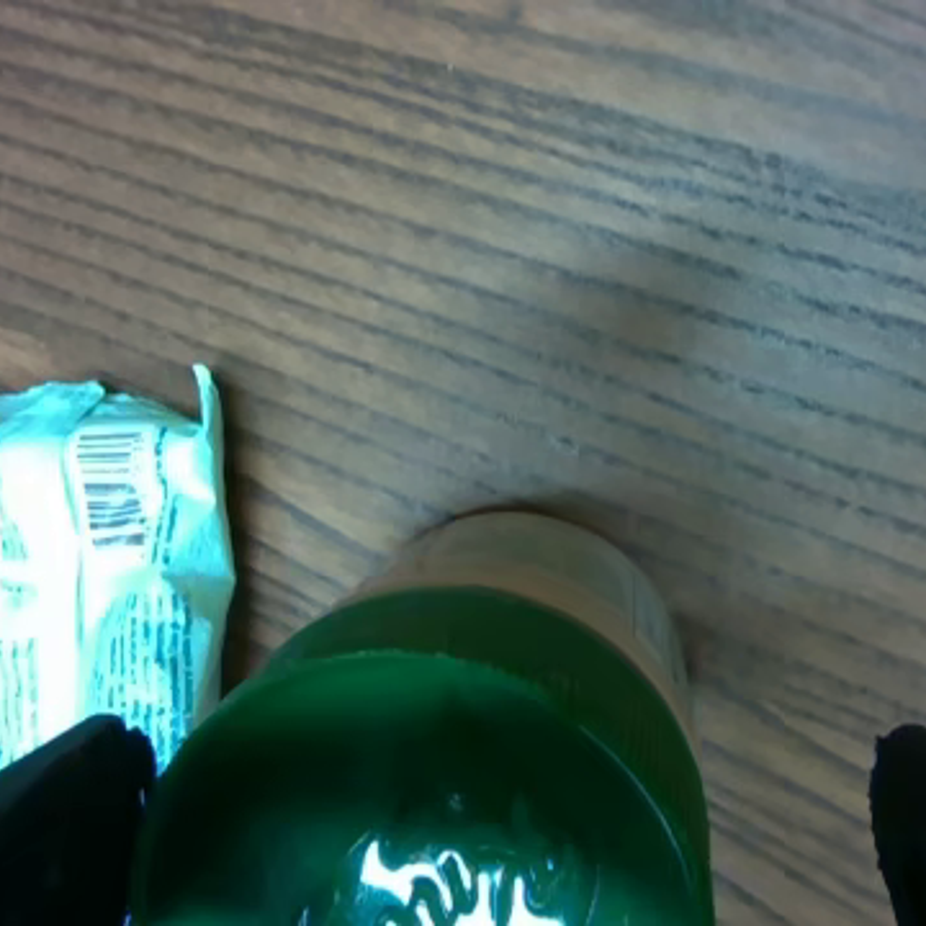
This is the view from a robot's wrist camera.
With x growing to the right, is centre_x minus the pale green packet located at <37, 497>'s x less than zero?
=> No.
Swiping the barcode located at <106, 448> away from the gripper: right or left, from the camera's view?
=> Left.
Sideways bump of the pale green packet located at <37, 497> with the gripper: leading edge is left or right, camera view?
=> Left.
